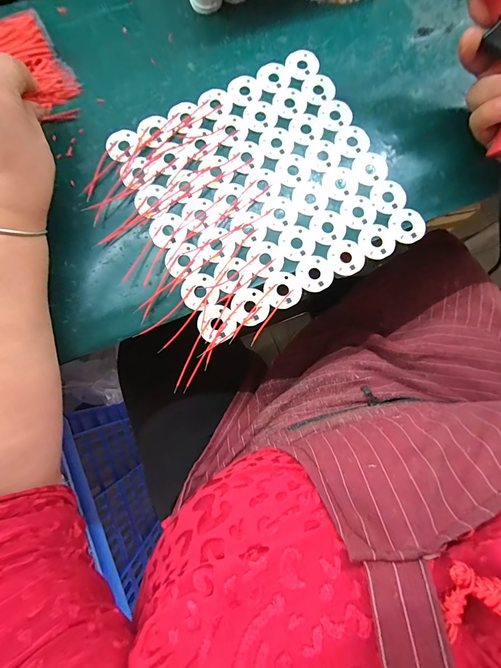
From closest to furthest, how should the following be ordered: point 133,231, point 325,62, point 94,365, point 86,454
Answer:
point 133,231 → point 325,62 → point 86,454 → point 94,365

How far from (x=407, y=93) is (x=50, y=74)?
330mm

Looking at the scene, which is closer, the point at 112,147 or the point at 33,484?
the point at 33,484

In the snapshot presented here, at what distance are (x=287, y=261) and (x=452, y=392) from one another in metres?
0.229

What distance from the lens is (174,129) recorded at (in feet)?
0.955

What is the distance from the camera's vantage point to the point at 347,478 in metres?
0.191

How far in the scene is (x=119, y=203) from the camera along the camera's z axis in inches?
10.99

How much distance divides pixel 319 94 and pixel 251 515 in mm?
351

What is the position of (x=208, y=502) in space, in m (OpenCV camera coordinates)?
(-0.028, 0.109, 0.209)

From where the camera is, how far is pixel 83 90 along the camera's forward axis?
0.980 feet

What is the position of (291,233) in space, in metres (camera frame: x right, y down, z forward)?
(0.035, -0.086, 0.276)

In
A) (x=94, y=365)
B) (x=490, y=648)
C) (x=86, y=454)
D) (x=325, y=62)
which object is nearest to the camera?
(x=490, y=648)

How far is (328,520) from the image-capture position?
0.172 meters

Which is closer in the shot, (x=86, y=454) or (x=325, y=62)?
(x=325, y=62)

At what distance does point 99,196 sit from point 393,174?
26.0 cm

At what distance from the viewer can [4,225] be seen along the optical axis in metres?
0.222

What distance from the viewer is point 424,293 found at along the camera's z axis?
40.3 centimetres

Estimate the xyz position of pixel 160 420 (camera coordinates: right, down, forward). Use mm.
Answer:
(-112, 106, 397)

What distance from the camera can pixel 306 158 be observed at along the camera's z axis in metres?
0.288

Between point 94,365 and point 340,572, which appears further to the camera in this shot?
point 94,365

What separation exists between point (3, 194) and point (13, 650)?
0.831 feet

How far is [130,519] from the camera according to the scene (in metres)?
0.617
